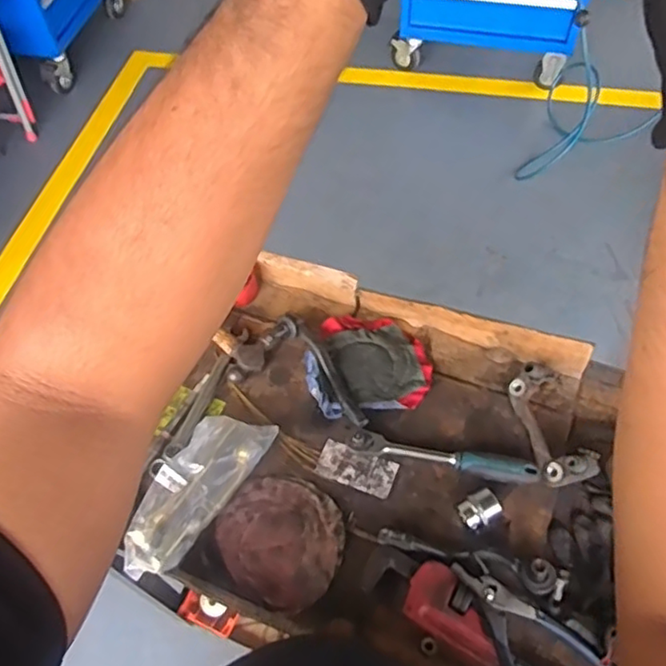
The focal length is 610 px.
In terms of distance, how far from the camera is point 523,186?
6.977 feet

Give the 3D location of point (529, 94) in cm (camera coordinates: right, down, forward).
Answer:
(80.6, -97.5, 252.9)

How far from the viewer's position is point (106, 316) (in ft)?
0.851

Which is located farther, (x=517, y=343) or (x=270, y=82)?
(x=517, y=343)

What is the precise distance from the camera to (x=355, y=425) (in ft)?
2.682

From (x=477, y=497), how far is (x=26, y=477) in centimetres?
59.6

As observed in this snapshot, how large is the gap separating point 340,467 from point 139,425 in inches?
21.07

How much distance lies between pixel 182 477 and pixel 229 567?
0.397ft

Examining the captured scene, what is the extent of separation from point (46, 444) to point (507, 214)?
6.492ft

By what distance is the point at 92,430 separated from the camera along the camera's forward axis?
10.61 inches

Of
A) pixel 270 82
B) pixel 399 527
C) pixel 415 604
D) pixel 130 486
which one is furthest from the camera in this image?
pixel 399 527

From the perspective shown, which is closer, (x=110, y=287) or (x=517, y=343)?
(x=110, y=287)

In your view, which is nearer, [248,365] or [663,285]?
[663,285]

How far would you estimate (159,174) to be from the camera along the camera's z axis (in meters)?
0.253

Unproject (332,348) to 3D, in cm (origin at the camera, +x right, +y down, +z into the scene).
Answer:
(-0.1, 2.3, 87.7)

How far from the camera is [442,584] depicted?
2.256 ft

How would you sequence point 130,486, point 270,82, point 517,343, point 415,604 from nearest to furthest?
point 270,82, point 130,486, point 415,604, point 517,343

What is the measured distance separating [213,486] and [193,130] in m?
0.583

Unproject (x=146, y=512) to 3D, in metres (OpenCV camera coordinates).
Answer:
(-0.222, 0.214, 0.721)

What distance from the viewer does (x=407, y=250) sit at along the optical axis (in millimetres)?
2123

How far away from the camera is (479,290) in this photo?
196.9 centimetres

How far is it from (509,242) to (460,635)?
58.89 inches

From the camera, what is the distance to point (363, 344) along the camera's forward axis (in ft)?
2.881
